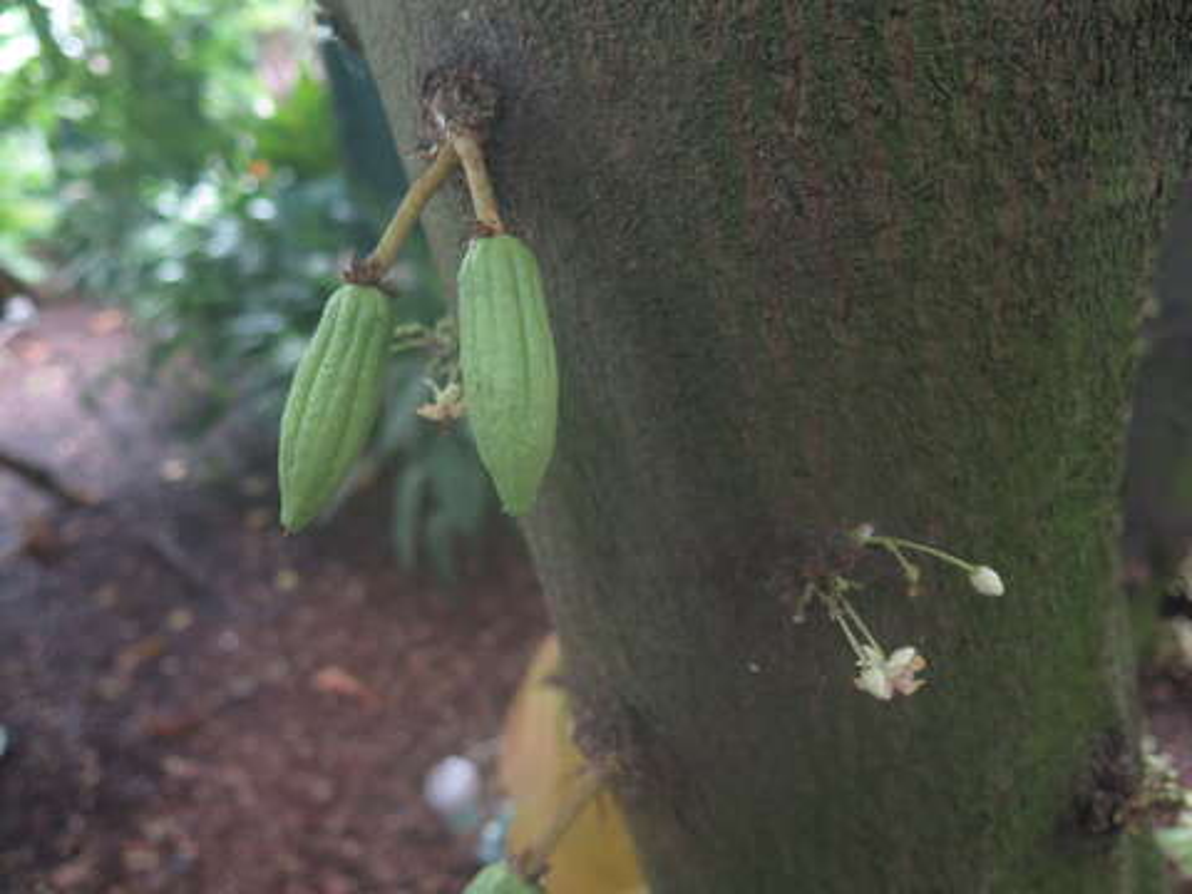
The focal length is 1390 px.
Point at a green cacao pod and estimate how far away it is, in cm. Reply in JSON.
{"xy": [507, 366], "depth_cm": 25.8}
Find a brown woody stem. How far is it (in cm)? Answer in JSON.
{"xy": [406, 217], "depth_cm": 27.1}
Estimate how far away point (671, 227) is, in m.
0.284
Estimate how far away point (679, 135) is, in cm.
27.6
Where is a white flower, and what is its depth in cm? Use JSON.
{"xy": [890, 671], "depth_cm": 31.1}
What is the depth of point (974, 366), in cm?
29.8
